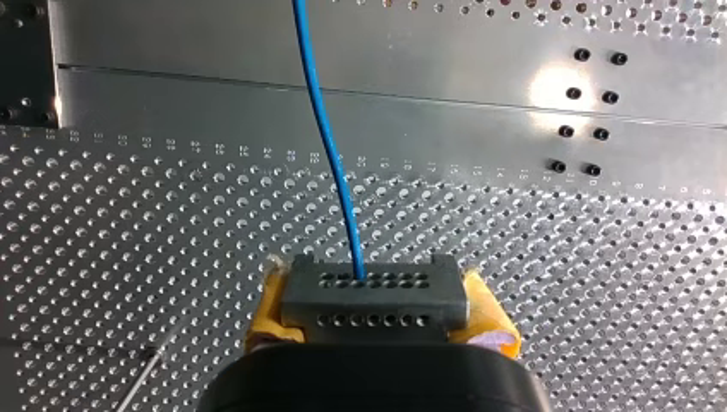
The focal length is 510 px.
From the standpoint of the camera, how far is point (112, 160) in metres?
0.437

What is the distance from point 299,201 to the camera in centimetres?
44.9

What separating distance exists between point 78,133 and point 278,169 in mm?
167

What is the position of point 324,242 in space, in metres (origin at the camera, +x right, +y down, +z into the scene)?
(-0.037, 0.020, 0.461)

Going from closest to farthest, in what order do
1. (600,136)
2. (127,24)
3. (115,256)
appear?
(127,24), (600,136), (115,256)

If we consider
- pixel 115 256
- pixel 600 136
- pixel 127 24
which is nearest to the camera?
pixel 127 24

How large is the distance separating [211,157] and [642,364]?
44.9 centimetres

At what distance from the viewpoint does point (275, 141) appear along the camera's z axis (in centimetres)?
43.3

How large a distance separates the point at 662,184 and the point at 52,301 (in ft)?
1.824

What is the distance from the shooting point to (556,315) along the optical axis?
1.594 ft

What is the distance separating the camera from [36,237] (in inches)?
18.00

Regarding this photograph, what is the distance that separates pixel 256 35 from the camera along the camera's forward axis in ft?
1.333

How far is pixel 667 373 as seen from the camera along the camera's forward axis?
19.97 inches

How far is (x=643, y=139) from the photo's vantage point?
0.434 meters

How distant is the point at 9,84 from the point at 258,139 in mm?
200

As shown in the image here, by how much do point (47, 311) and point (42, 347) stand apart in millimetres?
38

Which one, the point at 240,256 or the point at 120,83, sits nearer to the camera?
the point at 120,83

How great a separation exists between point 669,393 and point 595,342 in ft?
0.332

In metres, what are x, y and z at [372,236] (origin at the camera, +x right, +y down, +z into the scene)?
(0.006, 0.014, 0.460)

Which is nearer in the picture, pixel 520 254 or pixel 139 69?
pixel 139 69

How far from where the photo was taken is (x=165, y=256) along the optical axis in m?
0.464

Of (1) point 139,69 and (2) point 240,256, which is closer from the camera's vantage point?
(1) point 139,69

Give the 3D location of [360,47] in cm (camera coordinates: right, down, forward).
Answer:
(-0.4, -13.7, 40.9)
